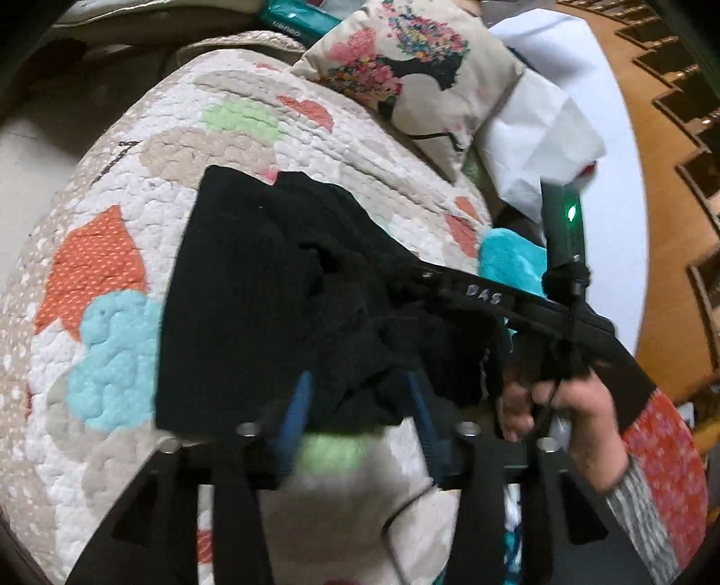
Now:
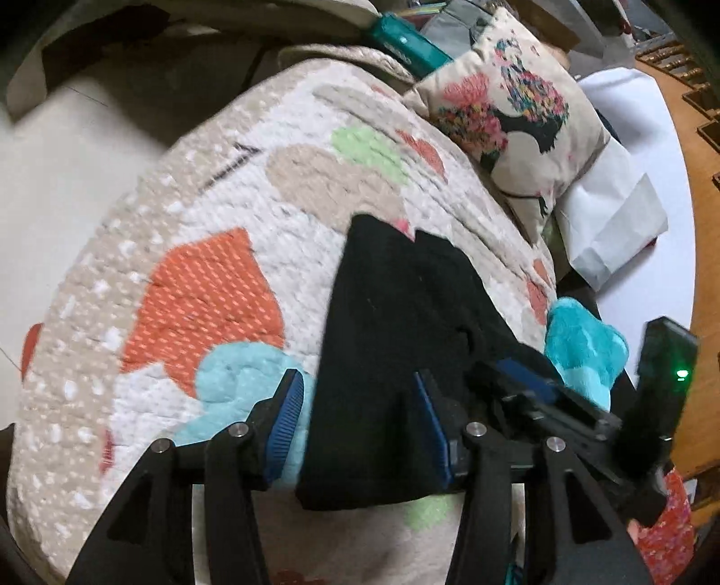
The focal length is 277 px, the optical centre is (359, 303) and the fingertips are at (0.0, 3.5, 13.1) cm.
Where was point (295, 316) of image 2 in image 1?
[156, 264]
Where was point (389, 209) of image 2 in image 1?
[257, 163]
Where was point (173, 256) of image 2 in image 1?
[69, 238]
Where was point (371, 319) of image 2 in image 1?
[219, 254]
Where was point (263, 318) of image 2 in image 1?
[130, 270]
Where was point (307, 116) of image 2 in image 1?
[183, 103]
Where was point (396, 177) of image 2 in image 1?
[270, 135]
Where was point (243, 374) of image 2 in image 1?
[115, 317]
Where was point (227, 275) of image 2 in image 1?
[104, 242]
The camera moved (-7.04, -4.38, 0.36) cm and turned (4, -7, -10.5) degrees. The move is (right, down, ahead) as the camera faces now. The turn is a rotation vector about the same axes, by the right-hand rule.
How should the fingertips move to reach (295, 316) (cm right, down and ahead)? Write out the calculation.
Same point in image 1: (156, 264)
Lens distortion: too large to triangulate
Estimated depth: about 15.6 cm
Right of the camera = (x - centre x) * depth / focal length = (295 - 359) * 15.6 / 277 = -3.6 cm
Down from the camera = (y - centre y) * depth / focal length = (316 - 303) * 15.6 / 277 = 0.7 cm
Offset = (right, down, depth) - fingertips = (-3.6, 0.7, 15.6) - (0.0, 3.5, 13.1) = (-3.6, -2.8, 2.5) cm
Between the fingers? no
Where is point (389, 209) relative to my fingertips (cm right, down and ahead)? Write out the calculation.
Same point in image 1: (257, 163)
Lens distortion: too large to triangulate
Estimated depth: about 23.7 cm
Right of the camera: about 2.7 cm
Down from the camera: about -8.4 cm
Offset = (right, down, depth) - fingertips = (2.7, -8.4, 23.7) - (0.0, 3.5, 13.1) = (2.7, -11.9, 10.6) cm
Between the fingers? no
